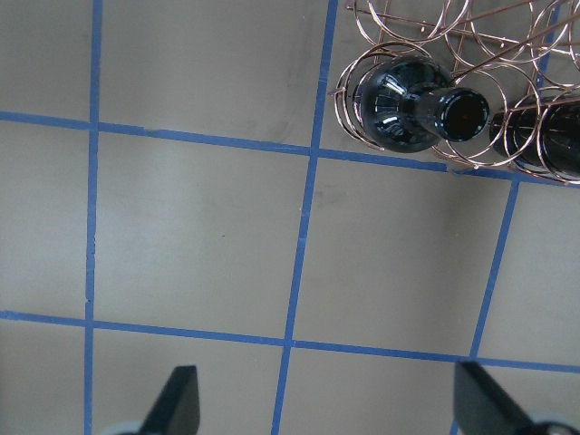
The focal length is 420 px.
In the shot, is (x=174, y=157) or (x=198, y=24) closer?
(x=198, y=24)

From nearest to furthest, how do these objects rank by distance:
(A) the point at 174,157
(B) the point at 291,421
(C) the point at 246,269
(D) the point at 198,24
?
1. (D) the point at 198,24
2. (A) the point at 174,157
3. (C) the point at 246,269
4. (B) the point at 291,421

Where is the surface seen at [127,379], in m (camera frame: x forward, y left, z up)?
(0.532, 0.208, -0.205)

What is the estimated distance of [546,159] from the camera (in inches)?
14.41

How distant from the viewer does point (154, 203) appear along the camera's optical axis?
1.582ft

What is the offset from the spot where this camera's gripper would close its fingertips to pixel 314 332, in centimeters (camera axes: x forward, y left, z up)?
(36.3, -1.7, -8.5)

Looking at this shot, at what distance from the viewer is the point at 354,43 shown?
44.7 centimetres

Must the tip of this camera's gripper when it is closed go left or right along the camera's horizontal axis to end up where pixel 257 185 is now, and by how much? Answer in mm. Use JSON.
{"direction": "left", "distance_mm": 50}

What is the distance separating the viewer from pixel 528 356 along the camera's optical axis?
539 mm

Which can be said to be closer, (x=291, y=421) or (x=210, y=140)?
(x=210, y=140)

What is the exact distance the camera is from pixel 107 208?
482 mm

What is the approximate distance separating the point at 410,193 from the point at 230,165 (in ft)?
0.681

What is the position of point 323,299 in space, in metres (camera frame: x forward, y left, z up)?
(0.514, -0.038, -0.100)

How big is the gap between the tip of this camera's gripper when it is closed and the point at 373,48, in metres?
0.271

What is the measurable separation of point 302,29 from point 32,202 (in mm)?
358

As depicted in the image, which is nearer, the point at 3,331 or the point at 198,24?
the point at 198,24

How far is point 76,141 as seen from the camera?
0.465 m

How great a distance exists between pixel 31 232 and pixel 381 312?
42.6cm

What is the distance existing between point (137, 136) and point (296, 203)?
0.192 meters

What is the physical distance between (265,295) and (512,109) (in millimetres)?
335

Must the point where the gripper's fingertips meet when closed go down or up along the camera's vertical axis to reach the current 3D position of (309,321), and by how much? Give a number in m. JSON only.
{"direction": "down", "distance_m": 0.070}

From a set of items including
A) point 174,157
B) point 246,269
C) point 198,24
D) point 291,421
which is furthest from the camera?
point 291,421

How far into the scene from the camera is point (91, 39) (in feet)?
1.447

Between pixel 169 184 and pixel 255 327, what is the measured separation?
201mm

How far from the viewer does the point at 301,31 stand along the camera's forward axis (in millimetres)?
443

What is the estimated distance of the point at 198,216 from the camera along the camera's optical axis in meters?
0.486

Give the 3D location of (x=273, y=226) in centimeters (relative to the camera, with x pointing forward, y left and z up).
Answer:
(49.1, 2.2, -1.0)
